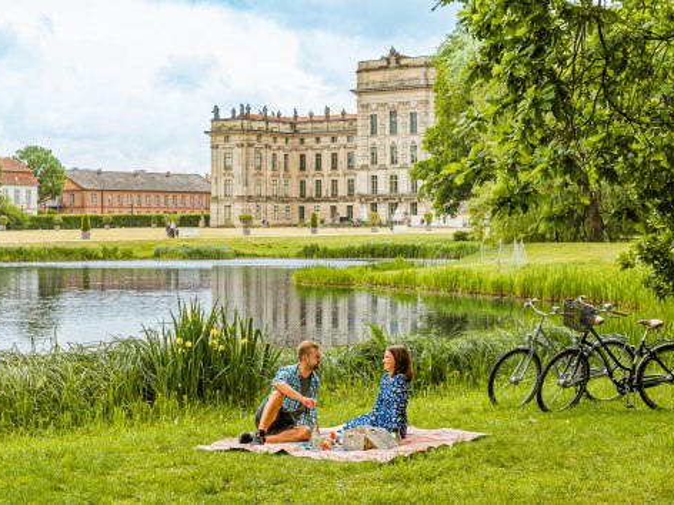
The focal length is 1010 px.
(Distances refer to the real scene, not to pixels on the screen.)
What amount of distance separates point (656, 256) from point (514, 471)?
96.6 inches

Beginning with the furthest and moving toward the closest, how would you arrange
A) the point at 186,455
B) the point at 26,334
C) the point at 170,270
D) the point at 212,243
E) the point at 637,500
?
the point at 212,243 > the point at 170,270 > the point at 26,334 > the point at 186,455 > the point at 637,500

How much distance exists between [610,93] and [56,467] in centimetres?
442

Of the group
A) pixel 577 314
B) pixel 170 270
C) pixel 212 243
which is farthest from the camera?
pixel 212 243

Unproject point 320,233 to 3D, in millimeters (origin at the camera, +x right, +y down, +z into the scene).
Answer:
(-1041, -1207, 63687)

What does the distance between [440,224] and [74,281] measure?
44.4m

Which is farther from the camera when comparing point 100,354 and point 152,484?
point 100,354

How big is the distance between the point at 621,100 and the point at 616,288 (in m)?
12.9

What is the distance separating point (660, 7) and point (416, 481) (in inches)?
158

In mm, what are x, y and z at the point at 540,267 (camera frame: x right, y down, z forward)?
(5175, 383, 26256)

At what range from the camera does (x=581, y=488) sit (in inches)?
246

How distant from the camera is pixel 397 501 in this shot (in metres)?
5.94

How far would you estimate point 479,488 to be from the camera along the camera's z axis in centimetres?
623

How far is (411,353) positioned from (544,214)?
6301 millimetres

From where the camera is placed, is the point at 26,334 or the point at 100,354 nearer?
the point at 100,354

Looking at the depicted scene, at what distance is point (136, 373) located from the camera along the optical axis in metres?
10.3

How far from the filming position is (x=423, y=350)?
40.5ft

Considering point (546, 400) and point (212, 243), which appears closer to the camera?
point (546, 400)

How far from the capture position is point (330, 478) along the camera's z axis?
6.48 meters

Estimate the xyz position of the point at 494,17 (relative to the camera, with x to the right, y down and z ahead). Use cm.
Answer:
(87, -130, 567)

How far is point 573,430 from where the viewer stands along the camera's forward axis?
7.95m

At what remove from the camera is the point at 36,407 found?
31.9ft

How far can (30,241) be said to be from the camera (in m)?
51.9
